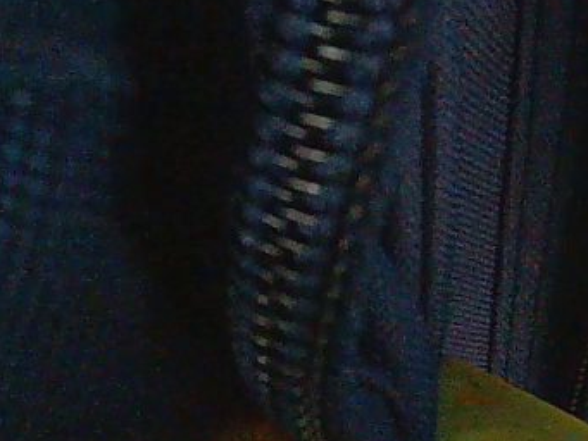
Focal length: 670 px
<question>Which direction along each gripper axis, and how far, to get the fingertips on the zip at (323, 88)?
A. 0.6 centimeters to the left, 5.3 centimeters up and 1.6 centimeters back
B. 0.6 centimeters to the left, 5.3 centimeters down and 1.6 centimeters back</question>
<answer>A</answer>
